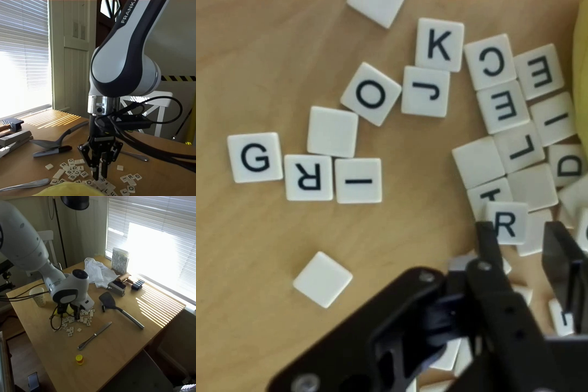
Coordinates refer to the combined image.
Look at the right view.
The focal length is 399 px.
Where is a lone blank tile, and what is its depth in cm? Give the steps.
Position in the image: (323, 279)
Endpoints: (308, 298), (336, 262)
Apparent span = √((336 - 308)² + (298 - 262)²) = 46 px
Actual span ≈ 2.0 cm
Distance from the camera = focal length · actual span / apparent span = 399 · 2.0 / 46 = 17.3 cm
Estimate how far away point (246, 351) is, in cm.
18.0
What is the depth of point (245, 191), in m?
0.167
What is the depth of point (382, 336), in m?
0.094
